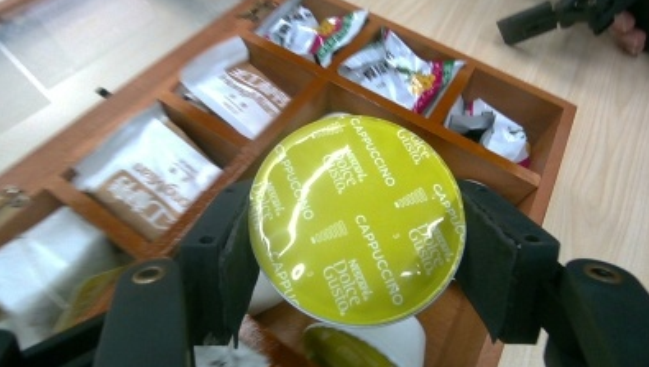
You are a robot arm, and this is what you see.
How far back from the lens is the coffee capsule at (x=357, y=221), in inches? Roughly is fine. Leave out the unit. 3
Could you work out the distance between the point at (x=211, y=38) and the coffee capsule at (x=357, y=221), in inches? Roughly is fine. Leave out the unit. 7
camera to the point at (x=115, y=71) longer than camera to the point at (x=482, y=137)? yes
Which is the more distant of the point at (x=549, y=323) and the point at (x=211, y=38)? point at (x=211, y=38)
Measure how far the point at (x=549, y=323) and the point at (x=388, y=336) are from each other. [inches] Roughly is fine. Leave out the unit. 3
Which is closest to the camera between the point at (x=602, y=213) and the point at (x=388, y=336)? point at (x=388, y=336)
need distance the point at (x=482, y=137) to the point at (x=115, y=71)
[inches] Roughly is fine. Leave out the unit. 10
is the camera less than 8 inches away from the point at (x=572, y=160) no
